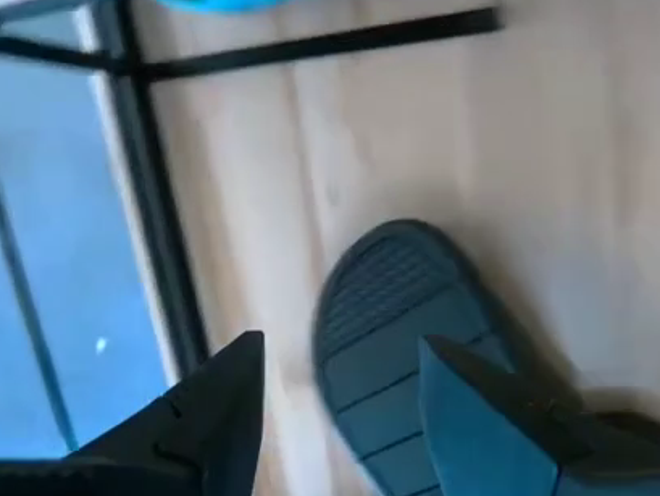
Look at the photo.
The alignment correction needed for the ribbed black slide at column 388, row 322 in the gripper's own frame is 3.2 cm right and 5.9 cm down.
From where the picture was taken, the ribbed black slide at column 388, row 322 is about 26.0 cm away.
